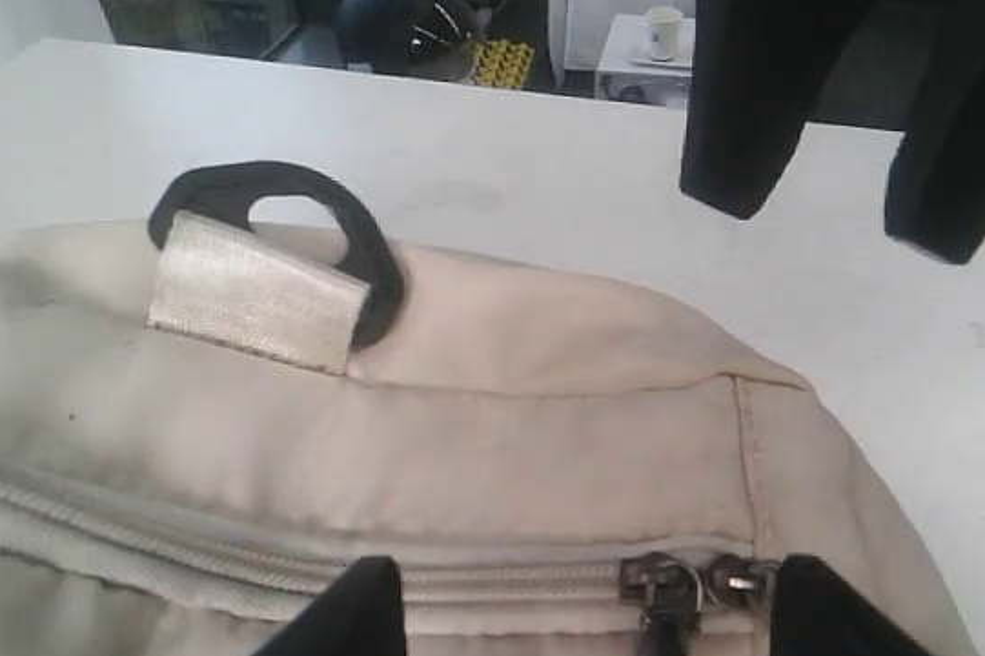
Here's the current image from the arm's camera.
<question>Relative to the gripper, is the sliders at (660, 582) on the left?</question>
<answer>no</answer>
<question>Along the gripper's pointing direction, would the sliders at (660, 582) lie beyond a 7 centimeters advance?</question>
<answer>no</answer>
